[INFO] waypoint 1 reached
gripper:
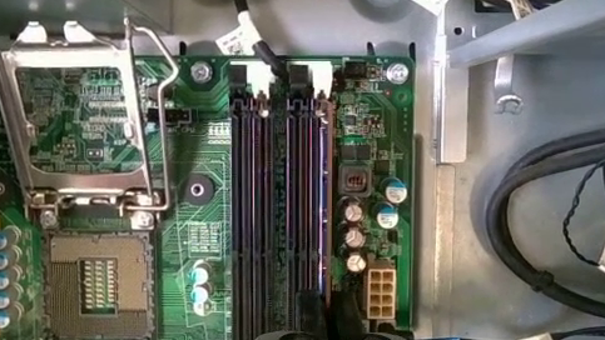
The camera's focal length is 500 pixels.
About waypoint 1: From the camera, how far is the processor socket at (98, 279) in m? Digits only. 0.185
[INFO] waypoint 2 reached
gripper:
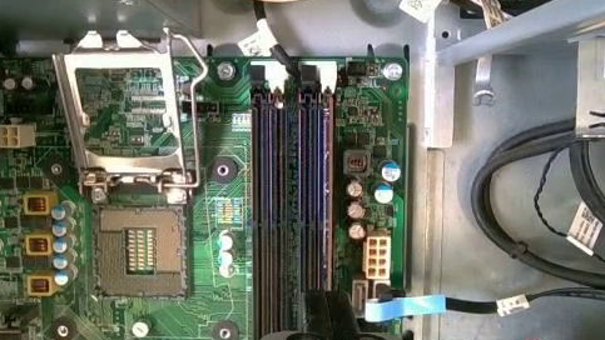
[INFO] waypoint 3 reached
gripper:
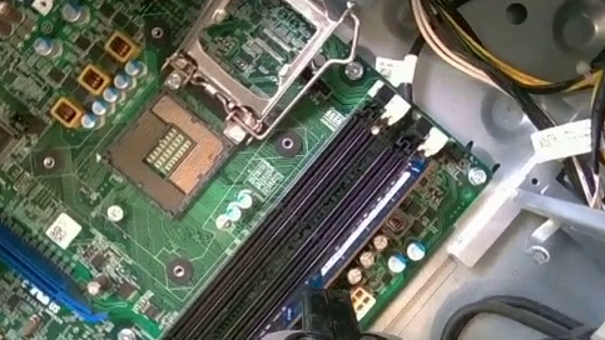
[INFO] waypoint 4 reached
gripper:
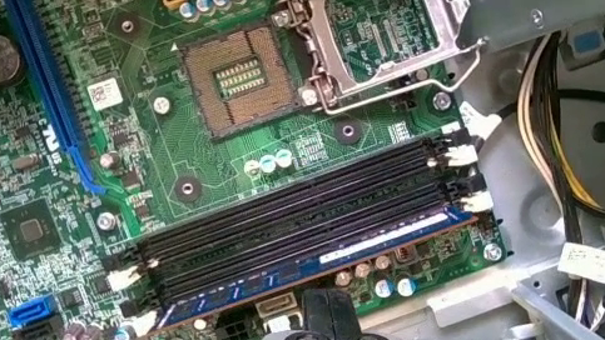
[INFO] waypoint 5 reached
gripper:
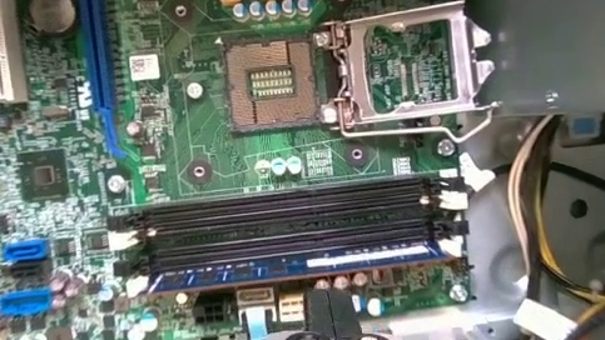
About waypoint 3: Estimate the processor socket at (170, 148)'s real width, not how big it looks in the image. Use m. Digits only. 0.040
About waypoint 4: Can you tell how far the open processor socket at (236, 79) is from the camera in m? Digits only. 0.214
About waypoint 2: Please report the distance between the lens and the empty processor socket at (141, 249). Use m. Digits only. 0.221
